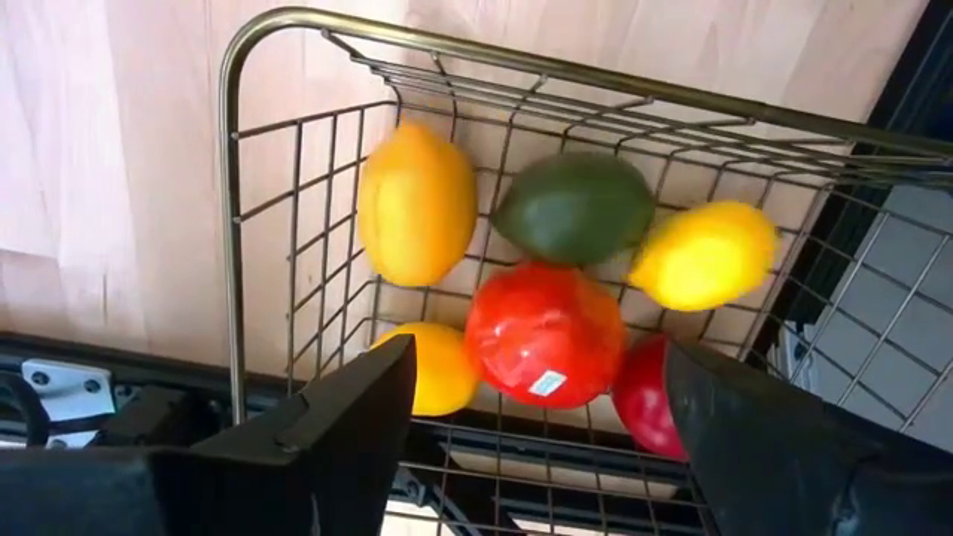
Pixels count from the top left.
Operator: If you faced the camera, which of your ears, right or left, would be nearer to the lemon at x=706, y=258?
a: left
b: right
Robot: a
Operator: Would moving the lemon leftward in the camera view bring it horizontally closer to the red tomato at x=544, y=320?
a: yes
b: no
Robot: a
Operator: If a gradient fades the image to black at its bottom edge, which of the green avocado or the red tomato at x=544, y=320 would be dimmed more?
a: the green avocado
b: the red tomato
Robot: b
